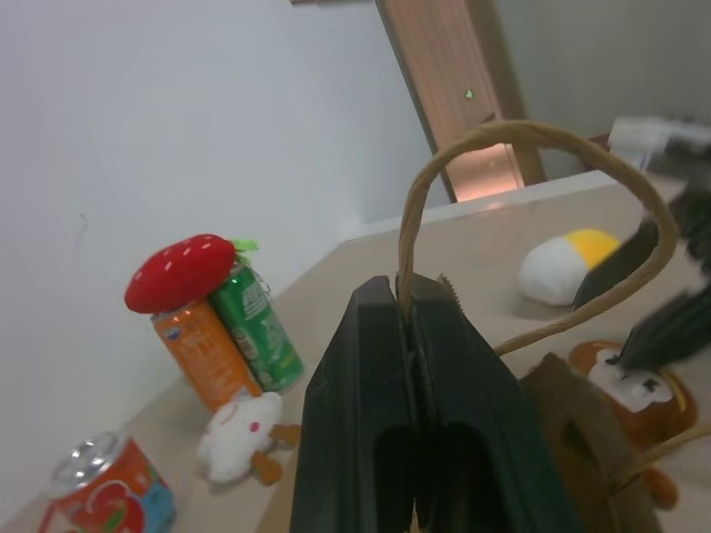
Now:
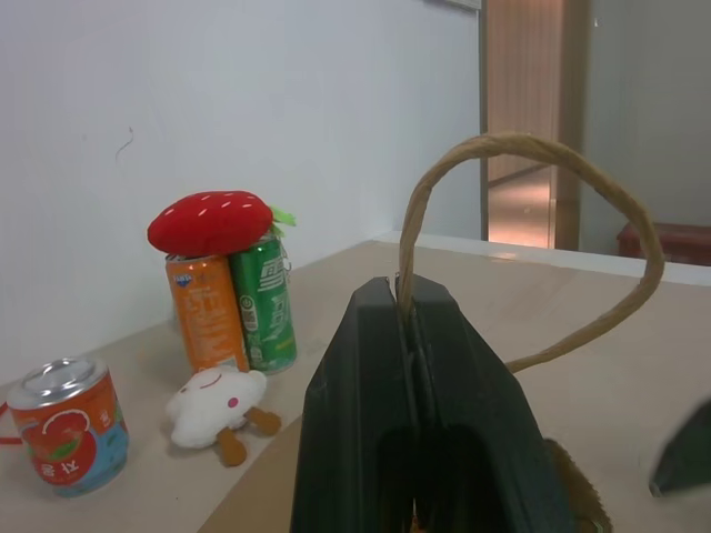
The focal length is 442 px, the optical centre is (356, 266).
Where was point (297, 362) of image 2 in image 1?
[305, 373]
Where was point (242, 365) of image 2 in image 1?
[255, 392]
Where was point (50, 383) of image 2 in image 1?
[80, 465]
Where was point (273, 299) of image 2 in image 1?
[263, 322]
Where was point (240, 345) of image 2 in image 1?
[247, 375]
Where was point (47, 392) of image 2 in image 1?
[79, 474]
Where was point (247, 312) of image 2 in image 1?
[243, 343]
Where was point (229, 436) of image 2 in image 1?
[262, 459]
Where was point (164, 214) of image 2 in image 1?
[135, 280]
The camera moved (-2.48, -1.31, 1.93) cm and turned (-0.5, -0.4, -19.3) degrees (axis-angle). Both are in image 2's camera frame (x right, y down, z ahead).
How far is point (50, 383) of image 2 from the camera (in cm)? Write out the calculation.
Same point in image 1: (80, 465)
Lens distortion: small
With the camera's turn undone = (80, 465) rotated by (0.5, 0.4, 19.3) degrees = (36, 359)
Disparity in y = 359 − 383 = -24 px
Pixels from centre = 359 − 266 = 93 px
Depth = (focal length × move down − pixels from centre × move ahead) / disparity = (442 × (-1.31) − 93 × 1.93) / (-24) = (-579.02 − 179.49) / (-24) = -758.51 / (-24) = 31.6 cm
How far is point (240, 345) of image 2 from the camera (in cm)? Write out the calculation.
Same point in image 1: (247, 375)
Lens distortion: small
With the camera's turn undone = (247, 375) rotated by (0.5, 0.4, 19.3) degrees = (221, 329)
Disparity in x = 221 − 240 = -19 px
Pixels from centre = 221 − 356 = -135 px
Depth = (focal length × move right − pixels from centre × move ahead) / disparity = (442 × (-2.48) − (-135) × 1.93) / (-19) = (-1096.16 − (-260.55)) / (-19) = -835.61 / (-19) = 44.0 cm
